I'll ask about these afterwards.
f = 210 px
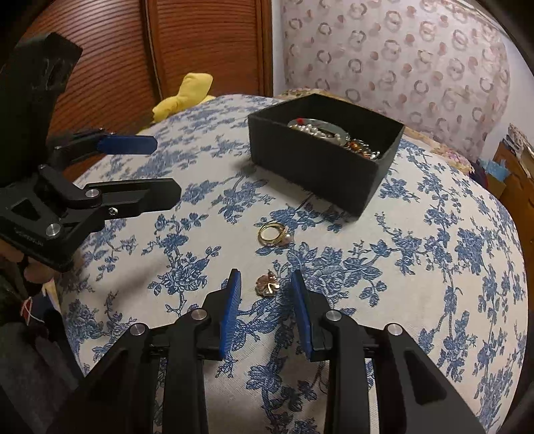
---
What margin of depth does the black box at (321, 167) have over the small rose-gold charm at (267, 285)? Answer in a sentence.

The depth of the black box at (321, 167) minus the depth of the small rose-gold charm at (267, 285) comes out to 2.9 cm.

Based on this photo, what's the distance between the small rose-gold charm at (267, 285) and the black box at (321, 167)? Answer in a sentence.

Going straight from the small rose-gold charm at (267, 285) to the black box at (321, 167) covers 10.0 cm.

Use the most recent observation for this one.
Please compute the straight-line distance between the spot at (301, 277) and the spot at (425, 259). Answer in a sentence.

The real-world distance between the spot at (301, 277) and the spot at (425, 259) is approximately 11.8 cm.

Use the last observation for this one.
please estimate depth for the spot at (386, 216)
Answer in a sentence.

Looking through the camera, the spot at (386, 216) is about 16.6 cm away.

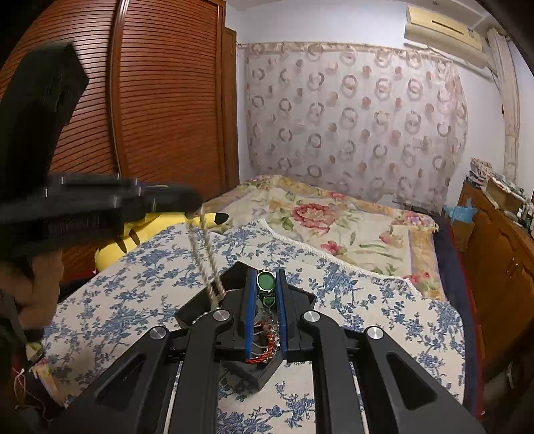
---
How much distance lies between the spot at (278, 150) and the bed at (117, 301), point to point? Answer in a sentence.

Going straight from the spot at (278, 150) to the bed at (117, 301) covers 210.3 cm.

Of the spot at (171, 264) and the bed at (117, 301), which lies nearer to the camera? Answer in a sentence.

Between the spot at (171, 264) and the bed at (117, 301), the one closer to the camera is the bed at (117, 301).

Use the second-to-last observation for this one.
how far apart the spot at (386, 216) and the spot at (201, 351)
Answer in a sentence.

The distance of the spot at (386, 216) from the spot at (201, 351) is about 17.8 cm.

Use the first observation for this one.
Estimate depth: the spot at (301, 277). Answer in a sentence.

Along the camera's viewing axis, the spot at (301, 277) is 11.2 cm out.

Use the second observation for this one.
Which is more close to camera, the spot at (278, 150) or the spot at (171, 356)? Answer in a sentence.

Measured from the camera, the closer of the spot at (278, 150) and the spot at (171, 356) is the spot at (171, 356).

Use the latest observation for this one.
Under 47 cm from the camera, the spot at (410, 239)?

No

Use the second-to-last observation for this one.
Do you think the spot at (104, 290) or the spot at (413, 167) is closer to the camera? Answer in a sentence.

Measured from the camera, the closer of the spot at (104, 290) and the spot at (413, 167) is the spot at (104, 290).

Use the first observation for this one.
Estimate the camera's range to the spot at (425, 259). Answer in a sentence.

The depth of the spot at (425, 259) is 13.4 cm.

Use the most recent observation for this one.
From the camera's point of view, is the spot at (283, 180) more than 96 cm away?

Yes

